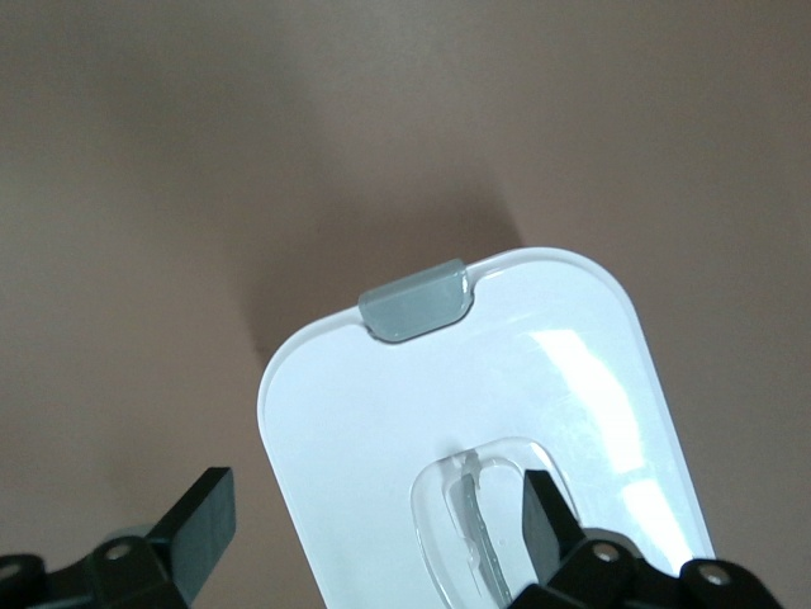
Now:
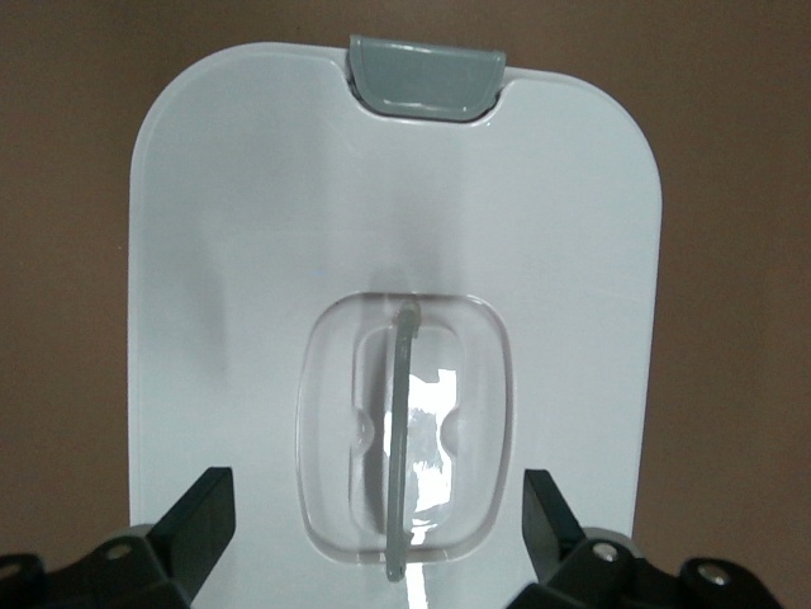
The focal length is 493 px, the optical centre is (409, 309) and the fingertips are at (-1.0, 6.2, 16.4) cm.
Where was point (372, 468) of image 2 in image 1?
[486, 572]
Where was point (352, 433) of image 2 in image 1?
[466, 554]
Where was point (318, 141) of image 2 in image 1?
[365, 376]
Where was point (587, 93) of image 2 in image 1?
[536, 262]
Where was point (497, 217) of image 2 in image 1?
[507, 374]
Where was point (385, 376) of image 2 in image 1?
[470, 508]
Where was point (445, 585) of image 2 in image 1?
out of view
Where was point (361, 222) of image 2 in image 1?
[414, 417]
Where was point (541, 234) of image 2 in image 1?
[544, 372]
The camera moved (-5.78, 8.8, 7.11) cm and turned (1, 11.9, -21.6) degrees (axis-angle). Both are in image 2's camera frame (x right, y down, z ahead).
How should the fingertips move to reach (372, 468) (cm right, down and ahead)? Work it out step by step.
Same point in image 1: (486, 572)
Lens distortion: small
Corrected for the turn = (486, 572) rotated by (-1, -11.9, 21.6) degrees = (280, 577)
Shift in y = 577 - 468 = 109 px
Pixels from centre = 577 - 309 = 268 px
Depth = (focal length × move down - pixels from centre × move ahead) / shift = (493 × 8.8 - 268 × 7.11) / 109 = (4338.4 - 1905.48) / 109 = 2432.92 / 109 = 22.3 cm
Right of the camera = (x - centre x) × depth / focal length = (372 - 409) × 22.3 / 493 = -1.7 cm
Down from the camera = (y - centre y) × depth / focal length = (468 - 309) × 22.3 / 493 = 7.2 cm
Offset = (right, down, depth) - fingertips = (-1.7, 7.2, 22.3) - (-1.0, 6.2, 16.4) = (-0.7, 1.0, 5.9) cm
Would closing now pinch that exact spot? no
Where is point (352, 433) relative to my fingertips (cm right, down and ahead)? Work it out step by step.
Same point in image 1: (466, 554)
Lens distortion: small
Corrected for the turn = (466, 554) rotated by (-1, -11.9, 21.6) degrees = (267, 553)
Shift in y = 553 - 433 = 120 px
Pixels from centre = 553 - 309 = 244 px
Depth = (focal length × move down - pixels from centre × move ahead) / shift = (493 × 8.8 - 244 × 7.11) / 120 = (4338.4 - 1734.84) / 120 = 2603.56 / 120 = 21.7 cm
Right of the camera = (x - centre x) × depth / focal length = (352 - 409) × 21.7 / 493 = -2.5 cm
Down from the camera = (y - centre y) × depth / focal length = (433 - 309) × 21.7 / 493 = 5.5 cm
Offset = (right, down, depth) - fingertips = (-2.5, 5.5, 21.7) - (-1.0, 6.2, 16.4) = (-1.5, -0.7, 5.3) cm
Would closing now pinch that exact spot? no
